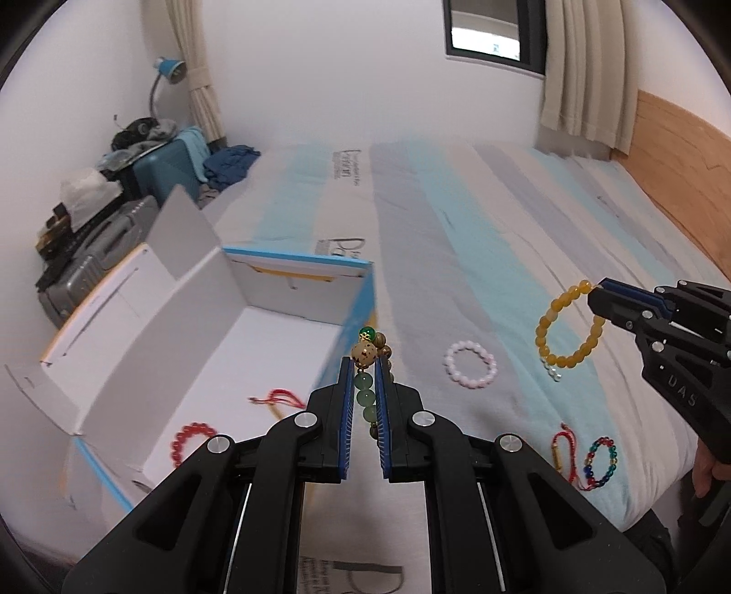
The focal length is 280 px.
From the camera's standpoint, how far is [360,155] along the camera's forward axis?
0.932 metres

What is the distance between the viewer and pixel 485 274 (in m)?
0.475

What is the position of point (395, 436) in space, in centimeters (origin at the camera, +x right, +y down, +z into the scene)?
(0.9, 3.8, 7.2)

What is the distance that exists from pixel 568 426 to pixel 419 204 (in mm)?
605

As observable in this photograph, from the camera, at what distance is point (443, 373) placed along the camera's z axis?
0.334 meters

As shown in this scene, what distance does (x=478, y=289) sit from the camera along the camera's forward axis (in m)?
0.448

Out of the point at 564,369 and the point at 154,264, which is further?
the point at 154,264

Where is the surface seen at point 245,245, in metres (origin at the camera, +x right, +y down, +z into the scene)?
(-0.272, -0.126, 0.598)

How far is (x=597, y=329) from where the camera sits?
0.136 metres

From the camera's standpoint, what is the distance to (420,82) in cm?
86.1

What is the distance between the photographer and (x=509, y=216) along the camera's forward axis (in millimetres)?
644

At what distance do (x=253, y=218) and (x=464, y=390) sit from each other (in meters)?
0.656

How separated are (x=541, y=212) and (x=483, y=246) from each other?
12.84 inches

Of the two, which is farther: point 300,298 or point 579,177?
point 579,177

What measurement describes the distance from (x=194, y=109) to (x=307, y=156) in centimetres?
52.6

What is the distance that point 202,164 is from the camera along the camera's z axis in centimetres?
85.4

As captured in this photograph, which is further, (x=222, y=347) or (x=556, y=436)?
(x=222, y=347)
